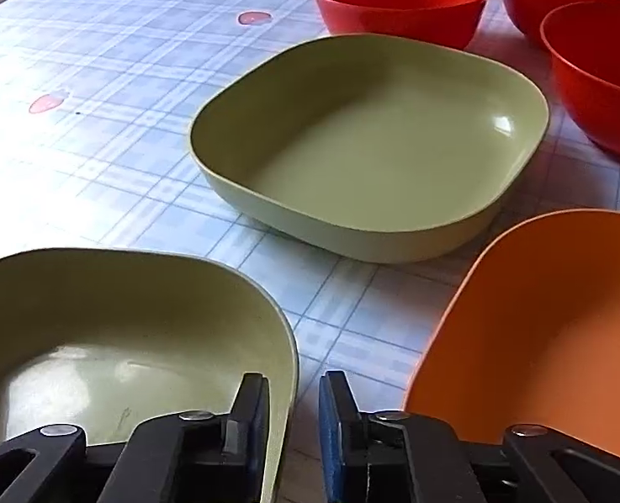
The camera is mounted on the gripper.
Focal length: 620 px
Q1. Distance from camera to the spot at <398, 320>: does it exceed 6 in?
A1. Yep

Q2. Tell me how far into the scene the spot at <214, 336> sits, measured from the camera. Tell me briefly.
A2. 7.4 in, roughly.

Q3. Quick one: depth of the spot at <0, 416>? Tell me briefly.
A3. About 7.2 in from the camera.

